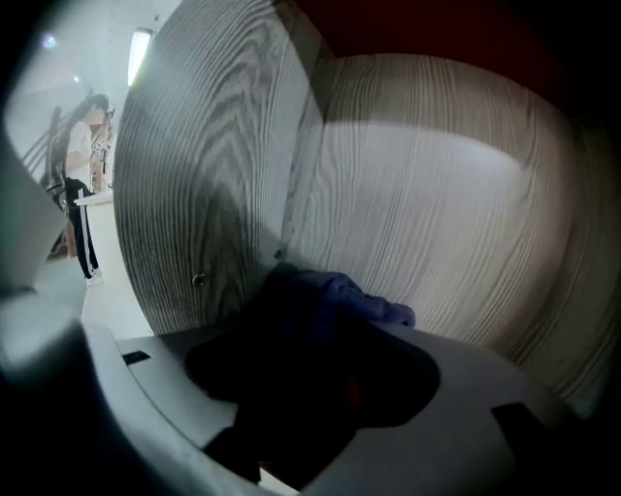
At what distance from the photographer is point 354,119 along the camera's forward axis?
3.93 inches

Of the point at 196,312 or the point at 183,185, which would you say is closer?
the point at 183,185

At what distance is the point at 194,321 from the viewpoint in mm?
75

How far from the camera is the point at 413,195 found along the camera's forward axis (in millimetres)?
94

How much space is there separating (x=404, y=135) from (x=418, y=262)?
3.95 inches

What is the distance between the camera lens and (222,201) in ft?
0.232

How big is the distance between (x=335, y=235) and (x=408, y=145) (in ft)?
0.316

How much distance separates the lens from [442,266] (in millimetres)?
92

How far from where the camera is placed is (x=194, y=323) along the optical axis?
0.075 m

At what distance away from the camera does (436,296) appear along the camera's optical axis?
0.319 ft

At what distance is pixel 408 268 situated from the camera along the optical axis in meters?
0.106

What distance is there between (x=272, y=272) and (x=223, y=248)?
0.054 meters

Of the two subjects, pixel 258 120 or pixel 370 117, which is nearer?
pixel 258 120

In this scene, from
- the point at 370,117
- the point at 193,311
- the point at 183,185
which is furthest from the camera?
the point at 370,117

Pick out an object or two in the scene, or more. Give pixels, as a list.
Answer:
- dark blue cloth (374, 309)

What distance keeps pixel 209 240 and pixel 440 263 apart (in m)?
0.159

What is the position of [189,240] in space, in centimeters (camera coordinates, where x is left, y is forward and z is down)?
(6.2, 6.3, -0.2)

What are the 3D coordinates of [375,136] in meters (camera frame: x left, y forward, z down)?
(-0.052, 0.096, -0.087)
